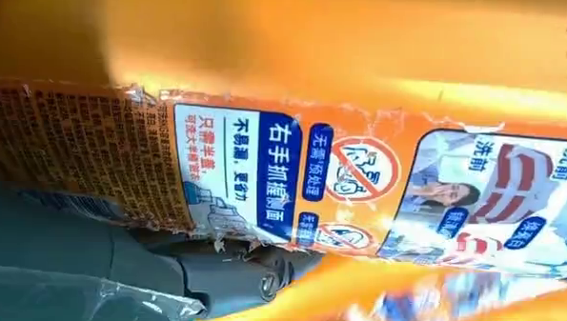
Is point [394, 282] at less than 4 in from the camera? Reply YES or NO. NO
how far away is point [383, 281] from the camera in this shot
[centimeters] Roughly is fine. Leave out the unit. 21
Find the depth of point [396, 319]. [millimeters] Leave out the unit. 217
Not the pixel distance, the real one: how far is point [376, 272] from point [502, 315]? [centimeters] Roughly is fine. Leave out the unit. 13
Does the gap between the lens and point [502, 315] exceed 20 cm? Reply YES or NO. YES
